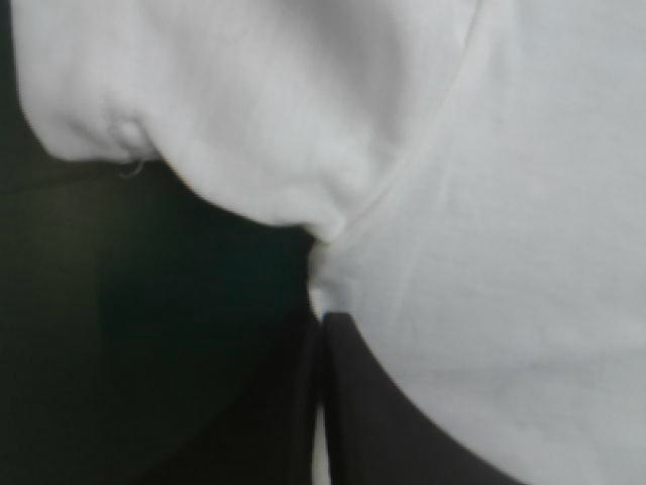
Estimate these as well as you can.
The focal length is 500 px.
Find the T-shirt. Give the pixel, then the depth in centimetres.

(485, 202), 11.7cm

